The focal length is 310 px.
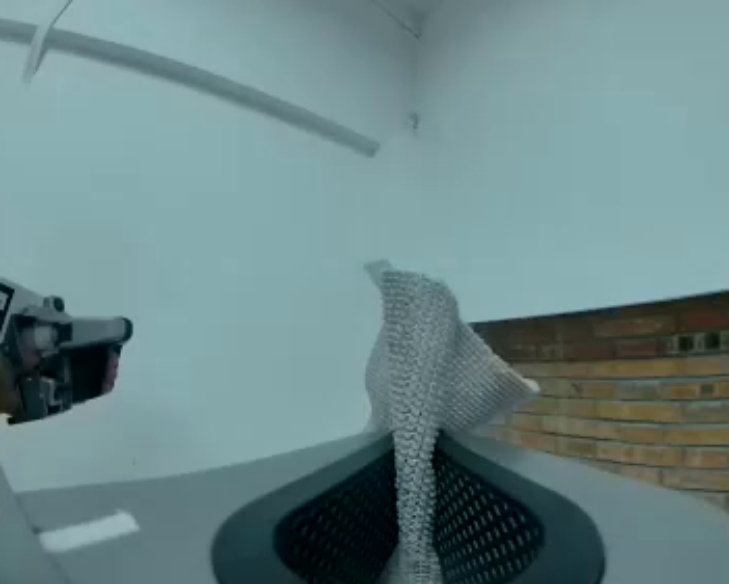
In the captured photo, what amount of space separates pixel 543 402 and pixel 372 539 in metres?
0.964

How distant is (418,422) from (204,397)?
2.936 feet

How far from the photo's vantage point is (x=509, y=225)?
2.775ft

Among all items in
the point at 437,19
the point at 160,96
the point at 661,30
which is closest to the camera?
the point at 661,30

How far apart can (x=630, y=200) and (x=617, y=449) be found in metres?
0.658

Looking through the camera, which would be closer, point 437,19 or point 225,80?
point 225,80

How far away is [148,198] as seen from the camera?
800 mm

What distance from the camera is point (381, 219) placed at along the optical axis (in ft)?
3.677

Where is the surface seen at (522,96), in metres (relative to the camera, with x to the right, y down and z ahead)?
(0.495, -0.646, 0.828)

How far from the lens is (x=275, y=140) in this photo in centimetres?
101.6

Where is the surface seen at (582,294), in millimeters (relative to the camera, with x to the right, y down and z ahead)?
(525, 8, 642)

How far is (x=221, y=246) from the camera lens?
89.6 centimetres

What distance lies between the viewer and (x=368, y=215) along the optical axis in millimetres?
1167

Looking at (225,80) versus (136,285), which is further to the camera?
(225,80)

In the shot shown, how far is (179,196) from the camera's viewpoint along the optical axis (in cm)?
84.6

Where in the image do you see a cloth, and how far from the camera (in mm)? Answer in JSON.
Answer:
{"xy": [422, 352], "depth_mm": 95}

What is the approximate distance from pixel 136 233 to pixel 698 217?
135.8cm

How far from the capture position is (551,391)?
81.4 centimetres
